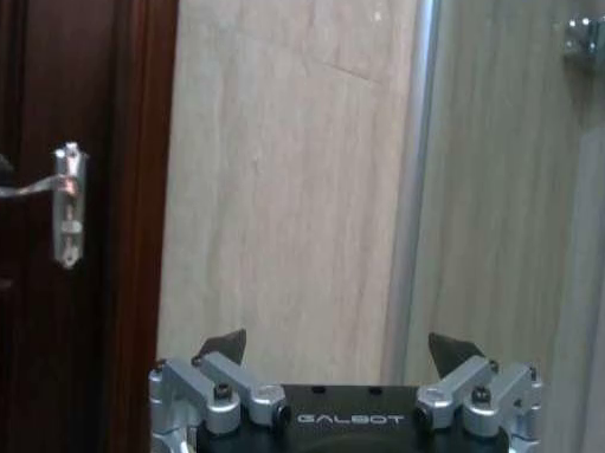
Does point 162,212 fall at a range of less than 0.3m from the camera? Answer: No.
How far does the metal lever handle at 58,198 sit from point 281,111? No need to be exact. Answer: 0.36m.
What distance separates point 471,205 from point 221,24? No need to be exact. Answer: 0.51m.
